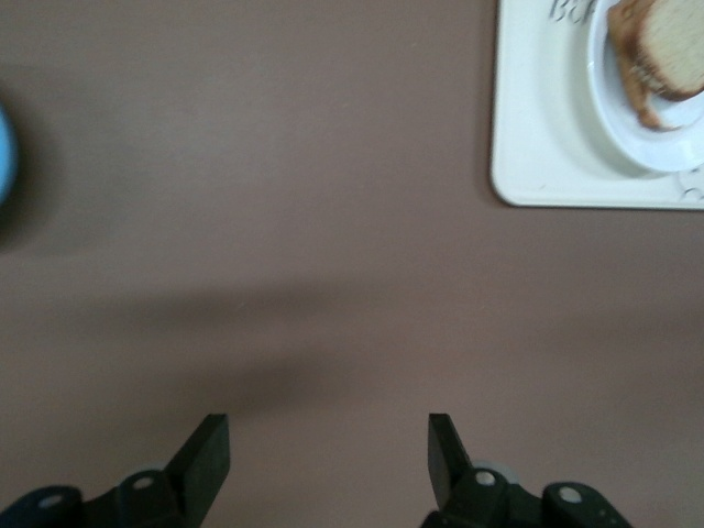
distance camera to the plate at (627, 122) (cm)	41.2
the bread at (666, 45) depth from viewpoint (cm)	38.0
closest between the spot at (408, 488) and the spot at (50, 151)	spot at (50, 151)
